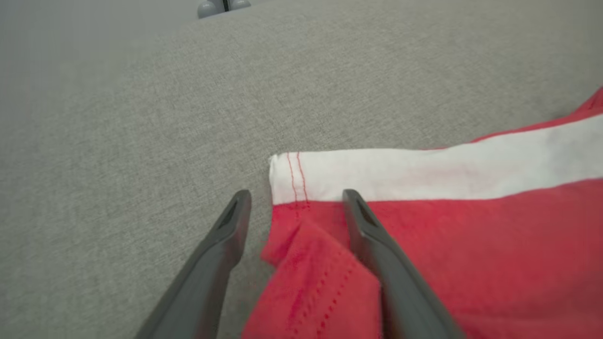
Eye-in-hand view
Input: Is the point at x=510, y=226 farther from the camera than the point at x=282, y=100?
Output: No
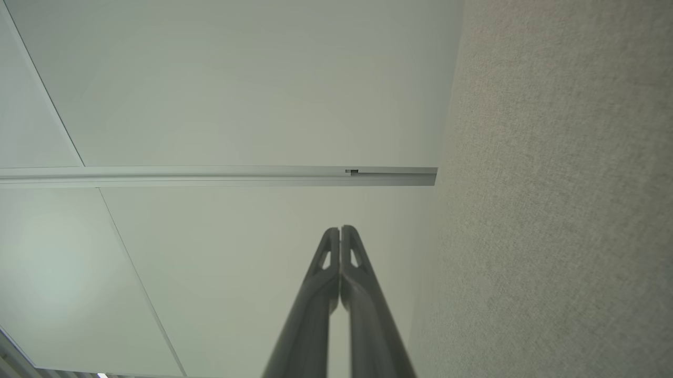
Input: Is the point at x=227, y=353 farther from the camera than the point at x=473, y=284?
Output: Yes
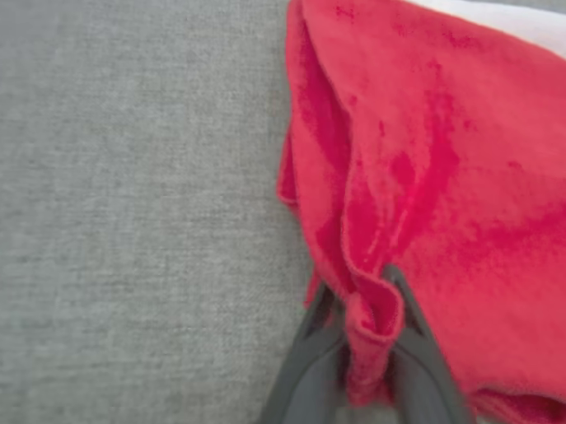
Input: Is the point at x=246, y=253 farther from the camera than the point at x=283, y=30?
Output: No
